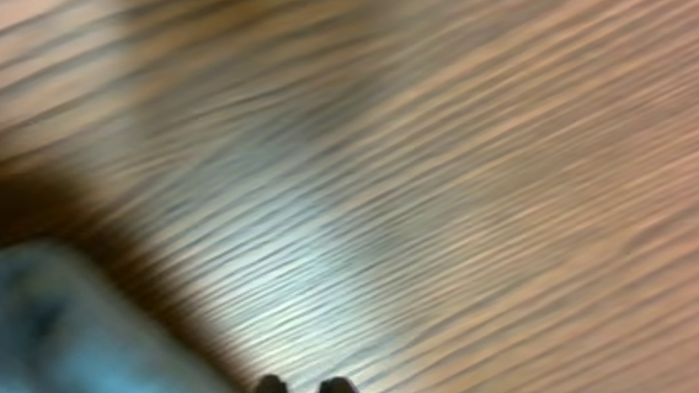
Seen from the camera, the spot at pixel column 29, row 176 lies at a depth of 14.2 cm.
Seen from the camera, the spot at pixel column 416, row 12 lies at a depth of 14.4 cm.
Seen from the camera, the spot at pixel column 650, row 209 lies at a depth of 19.1 cm.
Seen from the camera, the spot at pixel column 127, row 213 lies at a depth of 15.2 cm.
